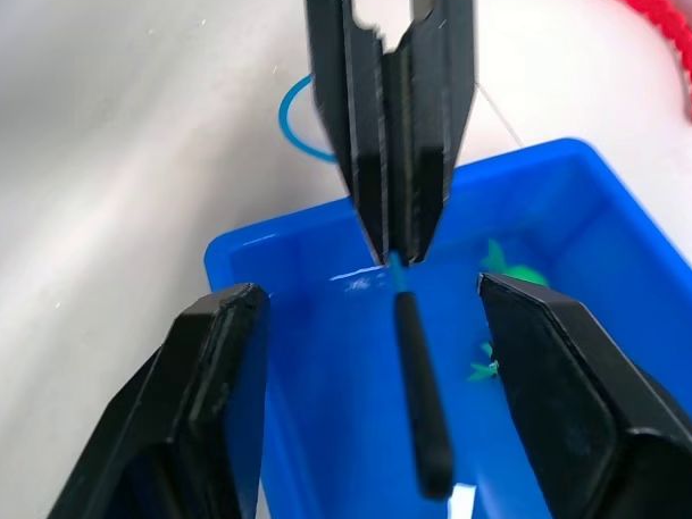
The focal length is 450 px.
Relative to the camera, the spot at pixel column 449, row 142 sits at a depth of 9.4 cm.
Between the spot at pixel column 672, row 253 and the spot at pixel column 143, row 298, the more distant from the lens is the spot at pixel column 143, row 298.
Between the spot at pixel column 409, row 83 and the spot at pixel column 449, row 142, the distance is 1.5 cm.
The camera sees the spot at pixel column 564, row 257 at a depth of 21.9 cm.
